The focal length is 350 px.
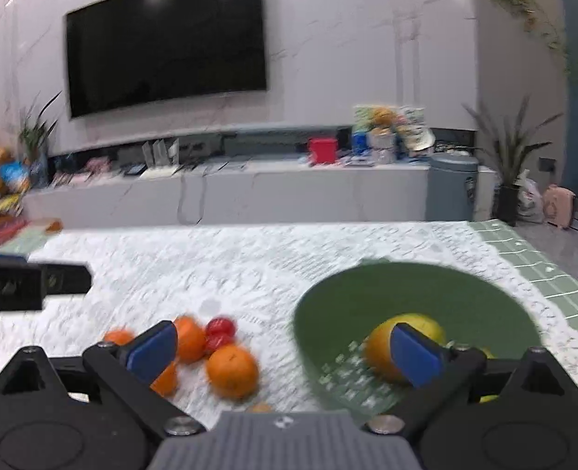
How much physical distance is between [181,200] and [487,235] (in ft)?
4.814

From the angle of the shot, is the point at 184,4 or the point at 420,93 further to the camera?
the point at 420,93

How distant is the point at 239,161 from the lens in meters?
1.852

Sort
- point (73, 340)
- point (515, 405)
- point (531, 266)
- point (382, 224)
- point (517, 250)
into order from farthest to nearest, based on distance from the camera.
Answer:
point (382, 224) → point (517, 250) → point (531, 266) → point (73, 340) → point (515, 405)

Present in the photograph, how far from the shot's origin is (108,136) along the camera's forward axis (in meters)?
1.832

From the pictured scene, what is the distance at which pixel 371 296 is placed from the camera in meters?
0.324

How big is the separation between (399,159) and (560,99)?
128.9 cm

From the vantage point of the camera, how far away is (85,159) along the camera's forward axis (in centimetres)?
194.1

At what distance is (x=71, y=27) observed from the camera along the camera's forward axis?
4.851 ft

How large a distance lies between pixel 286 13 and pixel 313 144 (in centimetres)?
73.9

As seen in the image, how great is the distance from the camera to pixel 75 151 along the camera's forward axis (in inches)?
75.12

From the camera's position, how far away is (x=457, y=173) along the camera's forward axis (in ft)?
4.521

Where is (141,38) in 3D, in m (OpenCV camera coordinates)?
(-0.794, -1.066, 1.538)

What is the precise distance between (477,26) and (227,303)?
2.076 metres

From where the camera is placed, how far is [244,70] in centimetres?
161.7

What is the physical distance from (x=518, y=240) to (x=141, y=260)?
2.226ft

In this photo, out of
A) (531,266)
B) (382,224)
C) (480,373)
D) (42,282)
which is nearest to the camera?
(480,373)

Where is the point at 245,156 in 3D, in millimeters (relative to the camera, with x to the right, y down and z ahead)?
(-245, -442, 1917)

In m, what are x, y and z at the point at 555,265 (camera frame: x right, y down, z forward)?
(0.444, 0.048, 0.452)

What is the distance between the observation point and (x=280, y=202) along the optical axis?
1699mm

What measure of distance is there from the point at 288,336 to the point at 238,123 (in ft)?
5.387

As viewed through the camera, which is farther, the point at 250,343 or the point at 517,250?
the point at 517,250
